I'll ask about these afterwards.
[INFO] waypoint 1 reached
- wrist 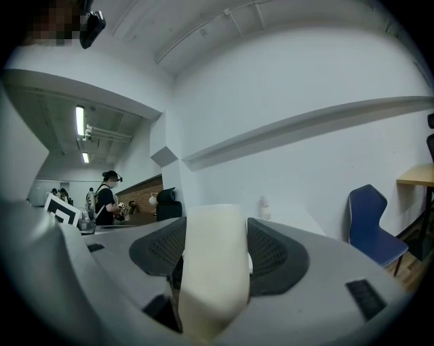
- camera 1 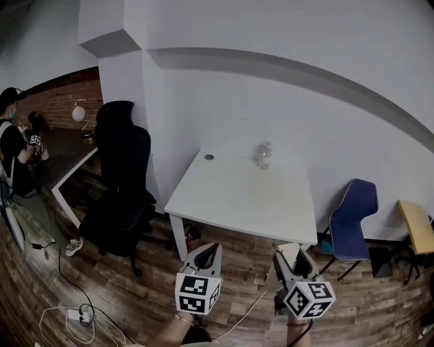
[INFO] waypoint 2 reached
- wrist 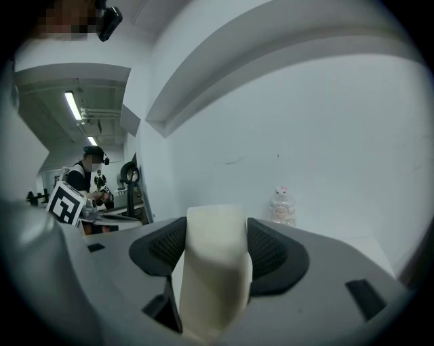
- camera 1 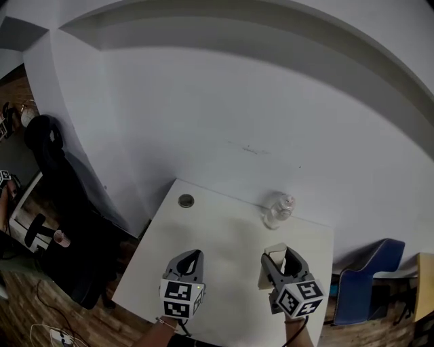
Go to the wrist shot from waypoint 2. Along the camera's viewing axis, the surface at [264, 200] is 0.307 m out.
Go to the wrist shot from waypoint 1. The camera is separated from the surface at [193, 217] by 0.090 m.
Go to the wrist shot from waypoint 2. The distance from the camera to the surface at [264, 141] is 0.276 m.
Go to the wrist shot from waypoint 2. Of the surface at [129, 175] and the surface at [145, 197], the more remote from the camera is the surface at [145, 197].
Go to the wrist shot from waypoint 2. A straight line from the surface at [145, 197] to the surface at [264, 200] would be 0.756 m long.
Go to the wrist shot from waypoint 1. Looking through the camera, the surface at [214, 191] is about 0.989 m away.
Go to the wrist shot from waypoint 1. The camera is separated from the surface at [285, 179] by 0.687 m.
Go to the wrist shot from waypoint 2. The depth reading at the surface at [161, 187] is 0.660 m.
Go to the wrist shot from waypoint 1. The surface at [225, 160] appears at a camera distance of 0.931 m.
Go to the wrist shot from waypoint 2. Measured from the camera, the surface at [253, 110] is 0.276 m away.
